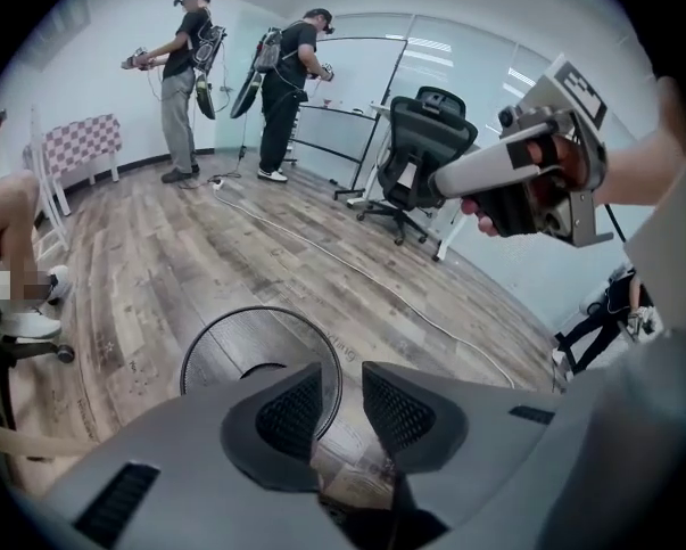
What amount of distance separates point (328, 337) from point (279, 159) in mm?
1708

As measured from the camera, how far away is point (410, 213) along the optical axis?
1.685 meters

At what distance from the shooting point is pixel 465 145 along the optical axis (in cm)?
66.4

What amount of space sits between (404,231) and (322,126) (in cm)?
153.5

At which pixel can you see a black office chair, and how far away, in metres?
[420,146], 0.857 metres

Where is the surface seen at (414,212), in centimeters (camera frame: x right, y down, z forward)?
(75.2, -66.0, 167.6)

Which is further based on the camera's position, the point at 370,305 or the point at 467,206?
the point at 370,305

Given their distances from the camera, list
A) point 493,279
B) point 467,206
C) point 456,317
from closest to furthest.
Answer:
point 467,206 < point 456,317 < point 493,279

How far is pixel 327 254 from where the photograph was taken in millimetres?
908

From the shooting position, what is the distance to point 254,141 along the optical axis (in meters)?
2.321

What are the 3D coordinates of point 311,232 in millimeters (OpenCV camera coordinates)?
(-194, -258, 1020)

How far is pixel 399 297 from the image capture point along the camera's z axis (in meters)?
0.828

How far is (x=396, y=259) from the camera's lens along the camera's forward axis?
3.614 feet

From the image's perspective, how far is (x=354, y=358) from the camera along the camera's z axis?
1.759 ft

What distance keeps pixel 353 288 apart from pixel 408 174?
0.839 meters

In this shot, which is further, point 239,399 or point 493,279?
point 493,279

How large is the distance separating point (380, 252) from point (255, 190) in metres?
1.148

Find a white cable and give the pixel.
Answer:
(412, 308)

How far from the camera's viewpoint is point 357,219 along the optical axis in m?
1.392
